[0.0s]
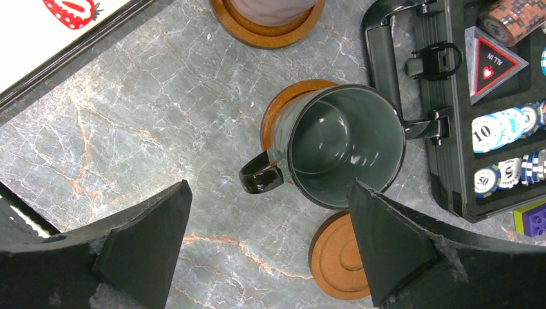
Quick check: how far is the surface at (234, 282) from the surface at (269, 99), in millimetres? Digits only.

200

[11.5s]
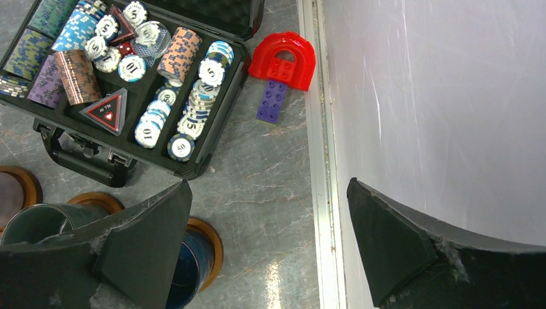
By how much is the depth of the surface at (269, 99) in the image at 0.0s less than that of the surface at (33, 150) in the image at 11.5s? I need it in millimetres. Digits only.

162

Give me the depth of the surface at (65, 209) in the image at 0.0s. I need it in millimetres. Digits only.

258

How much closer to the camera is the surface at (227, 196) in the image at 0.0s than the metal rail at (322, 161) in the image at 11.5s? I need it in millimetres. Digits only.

142

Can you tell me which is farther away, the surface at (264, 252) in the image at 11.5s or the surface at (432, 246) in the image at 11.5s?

surface at (264, 252) in the image at 11.5s

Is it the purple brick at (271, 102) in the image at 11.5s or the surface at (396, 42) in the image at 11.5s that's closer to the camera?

surface at (396, 42) in the image at 11.5s

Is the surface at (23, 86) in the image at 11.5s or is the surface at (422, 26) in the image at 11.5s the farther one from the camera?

surface at (23, 86) in the image at 11.5s

